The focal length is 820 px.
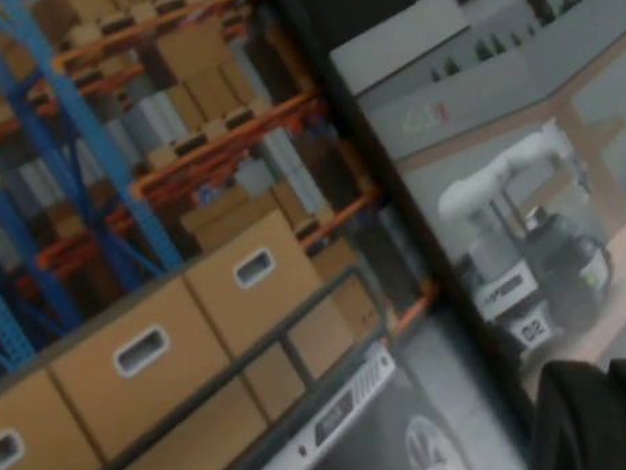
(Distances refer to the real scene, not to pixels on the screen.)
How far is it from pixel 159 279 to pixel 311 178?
0.117 feet

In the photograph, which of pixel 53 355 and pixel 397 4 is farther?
pixel 397 4

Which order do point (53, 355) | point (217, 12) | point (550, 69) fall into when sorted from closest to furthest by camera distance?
point (53, 355)
point (217, 12)
point (550, 69)

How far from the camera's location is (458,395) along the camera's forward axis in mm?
155

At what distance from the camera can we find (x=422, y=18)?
16.8cm

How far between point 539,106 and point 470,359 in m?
0.06

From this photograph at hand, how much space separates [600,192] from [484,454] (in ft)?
0.21

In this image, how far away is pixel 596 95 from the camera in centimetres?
18.9

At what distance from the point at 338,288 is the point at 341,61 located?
0.144 feet

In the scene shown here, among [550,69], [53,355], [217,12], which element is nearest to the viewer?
[53,355]

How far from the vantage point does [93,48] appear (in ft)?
0.43

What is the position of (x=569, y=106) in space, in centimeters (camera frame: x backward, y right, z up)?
(-18.4, 5.6, 2.8)

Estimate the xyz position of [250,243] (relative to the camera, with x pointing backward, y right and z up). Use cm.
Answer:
(-13.8, -1.1, -0.2)

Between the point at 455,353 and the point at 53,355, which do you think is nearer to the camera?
the point at 53,355

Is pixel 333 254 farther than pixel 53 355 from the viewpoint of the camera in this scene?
Yes

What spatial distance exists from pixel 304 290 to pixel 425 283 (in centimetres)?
2.8

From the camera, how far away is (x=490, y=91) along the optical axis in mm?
173

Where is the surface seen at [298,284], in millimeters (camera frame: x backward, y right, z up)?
(-141, -3, -9)

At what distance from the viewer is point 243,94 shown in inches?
5.69

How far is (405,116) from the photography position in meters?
0.16

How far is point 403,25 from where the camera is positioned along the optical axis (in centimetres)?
16.5

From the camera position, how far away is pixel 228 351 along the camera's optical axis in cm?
13.2

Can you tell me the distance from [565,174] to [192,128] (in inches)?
3.36
